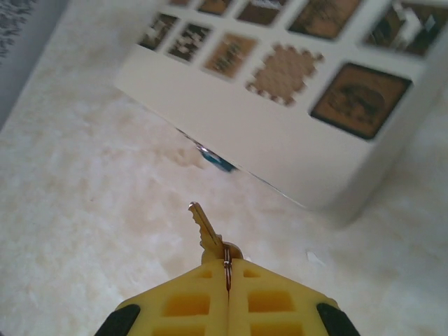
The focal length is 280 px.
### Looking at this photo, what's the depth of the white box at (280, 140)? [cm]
16.2 cm.

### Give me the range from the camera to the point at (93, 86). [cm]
45.5 cm.

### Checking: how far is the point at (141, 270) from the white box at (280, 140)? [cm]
20.6 cm.

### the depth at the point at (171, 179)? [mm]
305 mm.

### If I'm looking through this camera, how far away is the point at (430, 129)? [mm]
203 mm.

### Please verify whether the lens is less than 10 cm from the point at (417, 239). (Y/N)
N.

